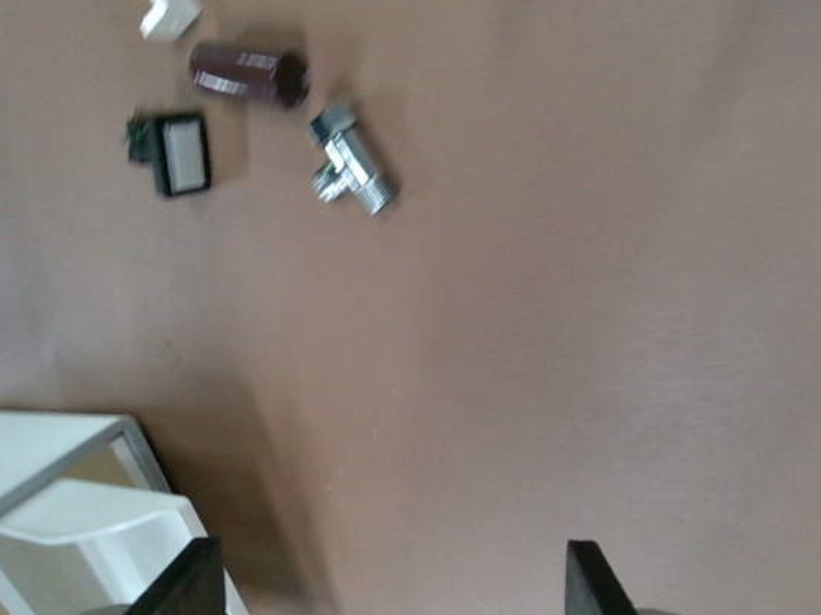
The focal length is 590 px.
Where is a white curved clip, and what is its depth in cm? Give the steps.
Position in the image: (177, 6)
Opposite edges: (149, 12), (199, 12)
Span in pixels = 199 − 149 = 50 px
Physical span ≈ 2.7 cm
Depth = focal length × physical span ÷ span in pixels = 590 × 2.7 ÷ 50 = 31.9 cm
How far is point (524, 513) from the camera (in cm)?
38.9
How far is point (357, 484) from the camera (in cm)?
45.4
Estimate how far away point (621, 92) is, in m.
0.258
